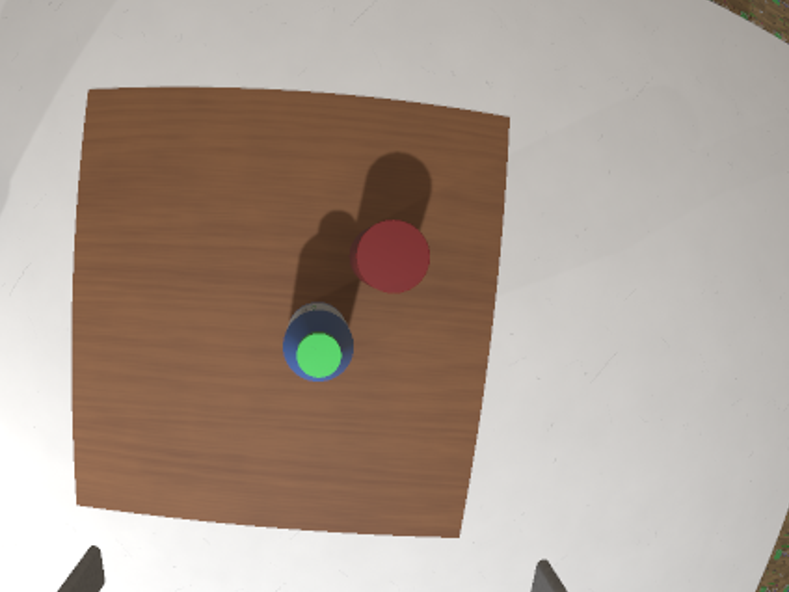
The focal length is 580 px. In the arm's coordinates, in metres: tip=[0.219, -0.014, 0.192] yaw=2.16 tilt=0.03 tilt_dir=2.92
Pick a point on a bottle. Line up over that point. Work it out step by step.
Bottle: pixel (319, 343)
Spot straight below the gripper: (314, 363)
Gap right in the image ~ 0.002 m
Gap up in the image ~ 0.014 m
Image right, in the arm's axes = (cos(yaw), sin(yaw)) = (cos(2.16), sin(2.16)) = (-0.556, 0.831)
Image up, in the arm's axes = (-sin(yaw), cos(yaw)) = (-0.831, -0.556)
Move = gap right * image right + gap up * image up = 0.002 * (-0.556, 0.831) + 0.014 * (-0.831, -0.556) = (-0.013, -0.006) m
New position = tip + move = (0.219, -0.014) + (-0.013, -0.006) = (0.206, -0.020) m
Distance to move = sqrt((-0.013)**2 + (-0.006)**2) = 0.014 m
Lined up to begin with (within 0.02 m)? 0.014 < 0.02, so yes
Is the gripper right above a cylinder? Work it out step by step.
Cylinder: pixel (389, 255)
Spot straight below the gripper: (314, 363)
Gap right in the image ~ 0.053 m
Gap up in the image ~ 0.074 m
Image right, in the arm's axes = (cos(yaw), sin(yaw)) = (cos(2.16), sin(2.16)) = (-0.556, 0.831)
Image up, in the arm's axes = (-sin(yaw), cos(yaw)) = (-0.831, -0.556)
Move = gap right * image right + gap up * image up = 0.053 * (-0.556, 0.831) + 0.074 * (-0.831, -0.556) = (-0.091, 0.003) m
New position = tip + move = (0.219, -0.014) + (-0.091, 0.003) = (0.128, -0.011) m
Distance to move = sqrt((-0.091)**2 + 0.003**2) = 0.091 m
Lined up (within 0.02 m)? 0.091 >= 0.02, so no
